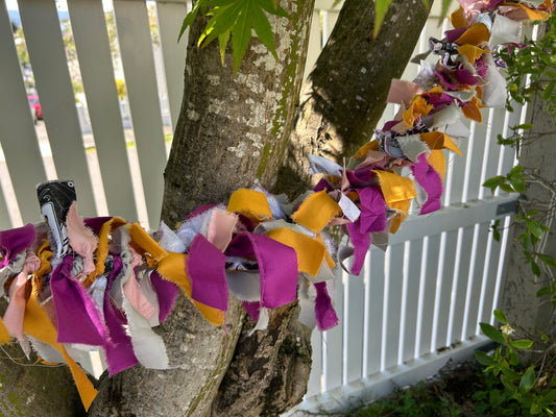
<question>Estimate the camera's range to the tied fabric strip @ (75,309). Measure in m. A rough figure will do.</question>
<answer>0.59</answer>
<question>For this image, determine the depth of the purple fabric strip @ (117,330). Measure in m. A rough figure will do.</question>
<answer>0.63</answer>
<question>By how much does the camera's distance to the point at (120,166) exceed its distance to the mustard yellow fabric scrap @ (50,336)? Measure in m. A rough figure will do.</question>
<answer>0.59</answer>
